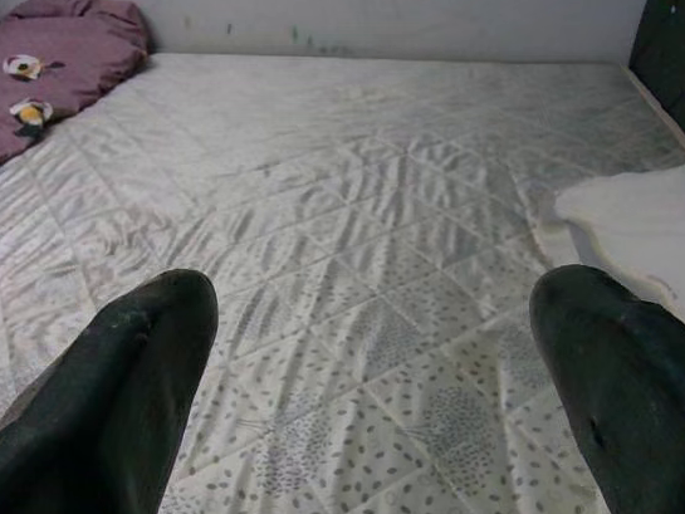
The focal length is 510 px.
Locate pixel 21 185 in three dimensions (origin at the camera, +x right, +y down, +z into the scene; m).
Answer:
(-0.537, -0.120, 0.857)

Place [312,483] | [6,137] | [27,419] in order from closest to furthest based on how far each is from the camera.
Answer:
[27,419] < [312,483] < [6,137]

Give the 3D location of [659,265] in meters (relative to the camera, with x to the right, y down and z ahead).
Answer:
(0.271, 0.008, 0.436)

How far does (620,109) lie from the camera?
1008 millimetres

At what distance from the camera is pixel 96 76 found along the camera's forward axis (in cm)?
119.3

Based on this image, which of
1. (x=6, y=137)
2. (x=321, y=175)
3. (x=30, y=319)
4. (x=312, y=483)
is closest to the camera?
(x=312, y=483)

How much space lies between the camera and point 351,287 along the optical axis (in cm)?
62.5

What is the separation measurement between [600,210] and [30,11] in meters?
1.508

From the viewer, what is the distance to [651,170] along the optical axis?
83.4 centimetres

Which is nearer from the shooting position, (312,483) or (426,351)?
(312,483)

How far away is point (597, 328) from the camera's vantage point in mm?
75

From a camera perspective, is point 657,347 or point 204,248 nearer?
point 657,347

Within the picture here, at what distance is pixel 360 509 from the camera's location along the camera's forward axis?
408mm

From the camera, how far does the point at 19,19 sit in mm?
1368

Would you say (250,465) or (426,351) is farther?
(426,351)

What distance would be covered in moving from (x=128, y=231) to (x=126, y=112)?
0.468m

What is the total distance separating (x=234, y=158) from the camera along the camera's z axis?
2.963 ft

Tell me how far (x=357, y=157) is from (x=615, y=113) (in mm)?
528

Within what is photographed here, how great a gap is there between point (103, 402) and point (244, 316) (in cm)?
53.8

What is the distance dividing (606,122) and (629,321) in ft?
3.433

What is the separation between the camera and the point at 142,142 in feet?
3.172

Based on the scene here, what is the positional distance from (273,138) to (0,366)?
0.588 m

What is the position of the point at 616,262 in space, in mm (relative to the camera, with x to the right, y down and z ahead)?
(253, 5, 472)
